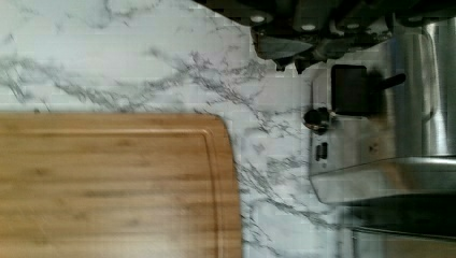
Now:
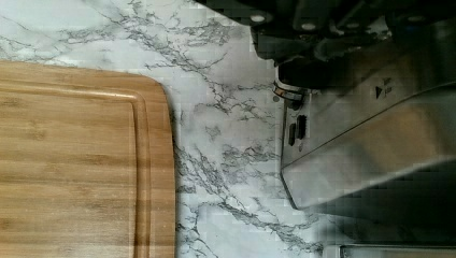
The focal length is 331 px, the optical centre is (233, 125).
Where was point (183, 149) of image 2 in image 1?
[239, 163]
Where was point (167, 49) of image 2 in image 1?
[220, 88]
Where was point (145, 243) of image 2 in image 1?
[222, 229]
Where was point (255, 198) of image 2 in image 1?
[291, 194]
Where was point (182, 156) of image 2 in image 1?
[238, 168]
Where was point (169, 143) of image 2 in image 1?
[230, 162]
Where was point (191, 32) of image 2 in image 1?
[237, 72]
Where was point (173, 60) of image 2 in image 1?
[226, 96]
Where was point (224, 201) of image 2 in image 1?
[270, 198]
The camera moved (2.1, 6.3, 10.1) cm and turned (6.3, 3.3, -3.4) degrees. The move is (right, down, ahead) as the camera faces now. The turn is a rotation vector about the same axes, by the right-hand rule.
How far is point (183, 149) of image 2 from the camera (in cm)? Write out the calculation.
In image 1: (239, 163)
Lens distortion: small
With the camera's turn undone = (239, 163) rotated by (-6.3, -3.3, 3.4) degrees = (216, 200)
Shift in y = 200 - 149 = 51 px
Pixels from centre = 200 - 125 = 75 px
Depth = (focal length * move down - pixels from centre * move ahead) / shift = (331 * 6.3 - 75 * 10.1) / 51 = (2085.3 - 757.5) / 51 = 1327.8 / 51 = 26.0 cm
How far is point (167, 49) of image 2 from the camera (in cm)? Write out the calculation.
In image 1: (220, 88)
Lens distortion: small
With the camera's turn undone = (220, 88) rotated by (-6.3, -3.3, 3.4) degrees = (202, 123)
Shift in y = 123 - 49 = 74 px
Pixels from centre = 123 - 125 = -2 px
Depth = (focal length * move down - pixels from centre * move ahead) / shift = (331 * 6.3 - (-2) * 10.1) / 74 = (2085.3 - (-20.2)) / 74 = 2105.5 / 74 = 28.5 cm
